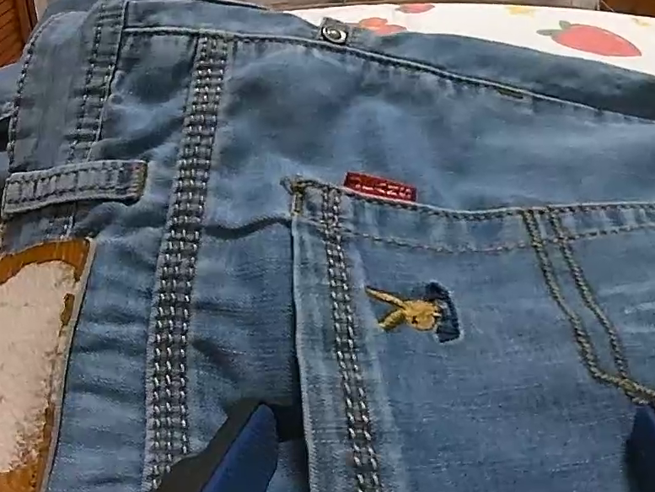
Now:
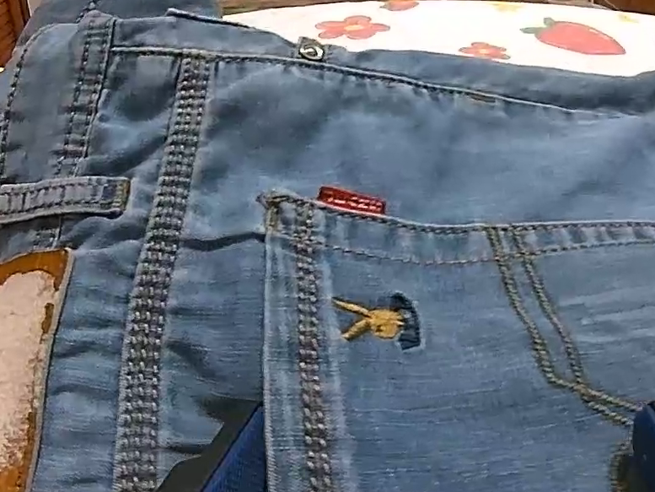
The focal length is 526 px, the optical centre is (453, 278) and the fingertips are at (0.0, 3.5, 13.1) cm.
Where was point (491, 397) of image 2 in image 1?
[533, 393]
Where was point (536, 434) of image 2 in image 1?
[581, 431]
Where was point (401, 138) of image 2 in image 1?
[427, 128]
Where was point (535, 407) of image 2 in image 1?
[578, 404]
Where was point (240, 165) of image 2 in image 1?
[262, 146]
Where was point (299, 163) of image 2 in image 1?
[323, 147]
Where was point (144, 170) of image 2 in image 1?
[161, 154]
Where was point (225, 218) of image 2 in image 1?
[248, 202]
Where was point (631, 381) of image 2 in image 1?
out of view
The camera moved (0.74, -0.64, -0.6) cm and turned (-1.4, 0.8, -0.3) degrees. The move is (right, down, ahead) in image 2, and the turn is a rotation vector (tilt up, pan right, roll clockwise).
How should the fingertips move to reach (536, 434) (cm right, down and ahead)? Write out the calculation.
In image 1: (581, 431)
Lens distortion: too large to triangulate
Estimated depth ≈ 11.3 cm
Right of the camera ≈ 1.9 cm
Down from the camera ≈ 3.5 cm
Offset = (right, down, depth) - fingertips = (1.9, 3.5, 11.3) - (0.0, 3.5, 13.1) = (1.9, 0.0, -1.8) cm
Is that point where the fingertips would close? yes
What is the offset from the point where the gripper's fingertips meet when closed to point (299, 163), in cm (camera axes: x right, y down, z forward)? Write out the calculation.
In image 1: (323, 147)
Lens distortion: small
With the camera's turn undone = (323, 147) rotated by (1.4, -0.8, 0.3) degrees = (315, 132)
Shift in y = 132 - 163 = -31 px
Pixels from centre = 132 - 278 = -146 px
Depth = (focal length × move down - pixels from centre × move ahead) / shift = (526 × (-0.64) - (-146) × (-0.6)) / (-31) = (-336.64 - 87.6) / (-31) = -424.24 / (-31) = 13.7 cm
Right of the camera ≈ -4.2 cm
Down from the camera ≈ -3.1 cm
Offset = (right, down, depth) - fingertips = (-4.2, -3.1, 13.7) - (0.0, 3.5, 13.1) = (-4.2, -6.6, 0.6) cm
Is that point where the fingertips would close? no
